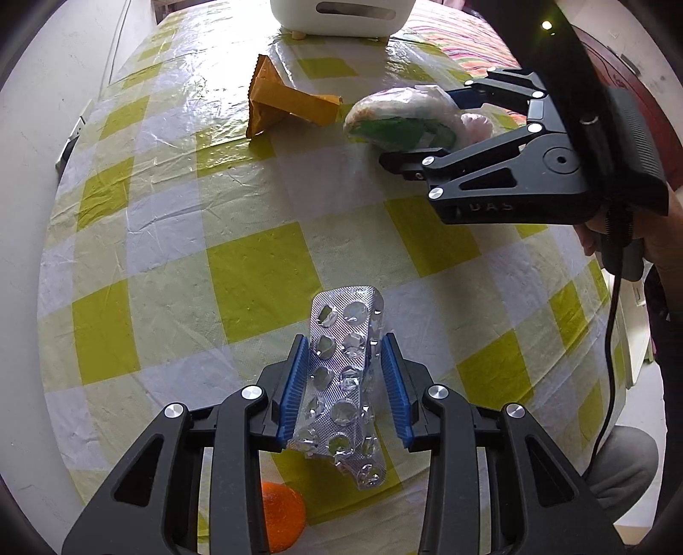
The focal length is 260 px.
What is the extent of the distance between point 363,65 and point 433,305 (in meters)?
0.282

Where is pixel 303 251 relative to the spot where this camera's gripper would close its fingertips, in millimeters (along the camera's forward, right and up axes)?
(14, -21, 51)

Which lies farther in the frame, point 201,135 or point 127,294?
point 201,135

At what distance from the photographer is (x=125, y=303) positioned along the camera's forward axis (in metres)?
0.114

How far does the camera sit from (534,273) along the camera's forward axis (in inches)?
6.80

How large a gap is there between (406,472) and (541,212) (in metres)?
0.143

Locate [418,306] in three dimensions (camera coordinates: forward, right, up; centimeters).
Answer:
(14.5, 4.3, -1.5)

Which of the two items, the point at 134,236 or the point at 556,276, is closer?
the point at 134,236

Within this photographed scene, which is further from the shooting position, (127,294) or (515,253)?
(515,253)

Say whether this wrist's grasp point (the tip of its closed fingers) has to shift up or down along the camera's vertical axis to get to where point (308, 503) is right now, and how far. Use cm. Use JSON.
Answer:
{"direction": "down", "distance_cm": 8.2}

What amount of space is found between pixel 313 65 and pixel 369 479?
347mm

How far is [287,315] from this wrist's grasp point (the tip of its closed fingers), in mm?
33

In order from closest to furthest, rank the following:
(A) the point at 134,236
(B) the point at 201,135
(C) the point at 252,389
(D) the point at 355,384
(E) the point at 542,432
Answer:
(E) the point at 542,432
(C) the point at 252,389
(D) the point at 355,384
(A) the point at 134,236
(B) the point at 201,135

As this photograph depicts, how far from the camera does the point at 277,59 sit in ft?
0.703

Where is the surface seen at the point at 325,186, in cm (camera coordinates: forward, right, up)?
(16.1, -1.2, 6.0)

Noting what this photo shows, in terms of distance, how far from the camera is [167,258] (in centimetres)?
12.8

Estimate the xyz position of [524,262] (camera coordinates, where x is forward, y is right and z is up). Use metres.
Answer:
(0.174, 0.145, 0.014)

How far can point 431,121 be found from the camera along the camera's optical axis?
0.142 m

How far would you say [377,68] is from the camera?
0.236m

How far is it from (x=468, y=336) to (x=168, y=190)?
0.216 m

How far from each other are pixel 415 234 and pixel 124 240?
19.1cm

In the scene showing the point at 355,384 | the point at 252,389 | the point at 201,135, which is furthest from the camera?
the point at 201,135

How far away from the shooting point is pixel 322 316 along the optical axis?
0.409 ft

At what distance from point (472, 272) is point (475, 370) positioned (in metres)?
0.064

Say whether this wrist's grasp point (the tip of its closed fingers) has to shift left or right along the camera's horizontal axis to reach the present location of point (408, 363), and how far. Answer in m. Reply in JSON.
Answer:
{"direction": "right", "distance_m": 0.026}

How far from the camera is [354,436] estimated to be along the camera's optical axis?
9.2 centimetres

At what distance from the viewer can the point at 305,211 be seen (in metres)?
0.153
